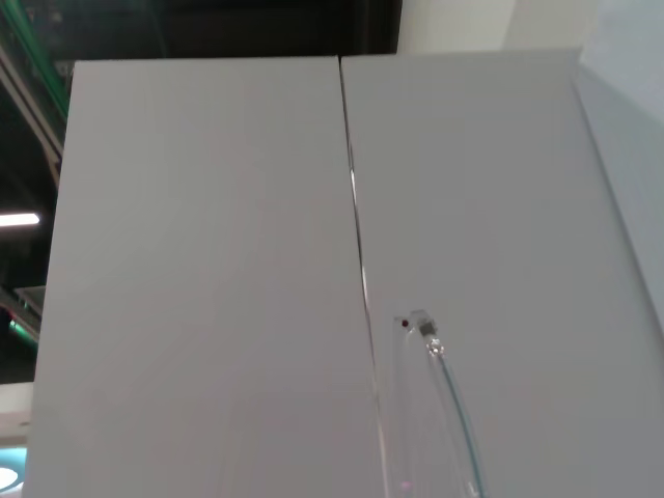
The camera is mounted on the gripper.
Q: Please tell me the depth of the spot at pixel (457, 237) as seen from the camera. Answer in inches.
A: 32.2 in
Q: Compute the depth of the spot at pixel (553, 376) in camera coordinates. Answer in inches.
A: 29.1 in
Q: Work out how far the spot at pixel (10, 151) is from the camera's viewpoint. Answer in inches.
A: 156.7 in
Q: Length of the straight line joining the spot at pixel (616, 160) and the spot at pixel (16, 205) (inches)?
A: 172.5 in
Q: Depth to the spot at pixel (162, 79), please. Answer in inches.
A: 36.9 in
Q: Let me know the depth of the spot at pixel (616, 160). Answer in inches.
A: 33.1 in
